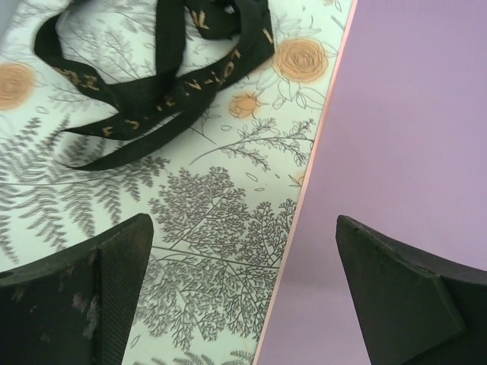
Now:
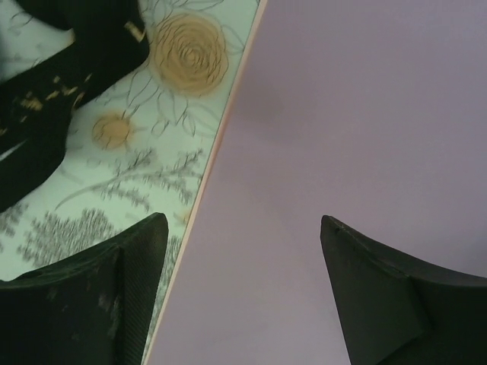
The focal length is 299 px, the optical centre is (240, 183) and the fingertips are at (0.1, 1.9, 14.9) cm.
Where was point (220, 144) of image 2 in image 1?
[327, 114]
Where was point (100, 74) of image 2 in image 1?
[240, 67]
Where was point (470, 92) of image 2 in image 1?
out of view
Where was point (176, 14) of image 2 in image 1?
[291, 39]
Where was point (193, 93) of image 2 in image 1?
[304, 80]
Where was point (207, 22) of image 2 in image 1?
[311, 41]
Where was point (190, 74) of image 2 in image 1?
[301, 69]
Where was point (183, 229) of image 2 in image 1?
[298, 189]
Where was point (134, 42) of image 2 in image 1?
[267, 41]
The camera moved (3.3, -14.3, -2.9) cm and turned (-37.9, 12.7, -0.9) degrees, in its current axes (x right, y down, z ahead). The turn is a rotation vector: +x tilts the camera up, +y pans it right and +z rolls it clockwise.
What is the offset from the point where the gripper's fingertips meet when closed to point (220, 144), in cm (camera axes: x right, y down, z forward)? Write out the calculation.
Match in image 1: (327, 114)
Lens distortion: small
Corrected for the turn = (327, 114) rotated by (37.9, -12.7, 0.9) degrees = (285, -169)
Disparity in y = -169 − 144 = -313 px
Pixels from centre = -169 − 183 = -352 px
Depth = (focal length × move down − pixels from centre × move ahead) / disparity = (299 × (-14.3) − (-352) × (-2.9)) / (-313) = (-4275.7 − 1020.8) / (-313) = -5296.5 / (-313) = 16.9 cm
Right of the camera = (x − centre x) × depth / focal length = (220 − 240) × 16.9 / 299 = -1.1 cm
Down from the camera = (y − centre y) × depth / focal length = (144 − 183) × 16.9 / 299 = -2.2 cm
Offset = (right, down, depth) − fingertips = (-1.1, -2.2, 16.9) − (0.1, 1.9, 14.9) = (-1.2, -4.1, 2.0) cm
If I closed now, would that point be between the fingertips? no
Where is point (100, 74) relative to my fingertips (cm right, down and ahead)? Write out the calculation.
Match in image 1: (240, 67)
Lens distortion: small
Corrected for the turn = (240, 67) rotated by (37.9, -12.7, 0.9) degrees = (146, -334)
Disparity in y = -334 − 74 = -408 px
Pixels from centre = -334 − 183 = -517 px
Depth = (focal length × move down − pixels from centre × move ahead) / disparity = (299 × (-14.3) − (-517) × (-2.9)) / (-408) = (-4275.7 − 1499.3) / (-408) = -5775 / (-408) = 14.2 cm
Right of the camera = (x − centre x) × depth / focal length = (100 − 240) × 14.2 / 299 = -6.6 cm
Down from the camera = (y − centre y) × depth / focal length = (74 − 183) × 14.2 / 299 = -5.2 cm
Offset = (right, down, depth) − fingertips = (-6.6, -5.2, 14.2) − (0.1, 1.9, 14.9) = (-6.7, -7.1, -0.7) cm
If I closed now, would that point be between the fingertips? no
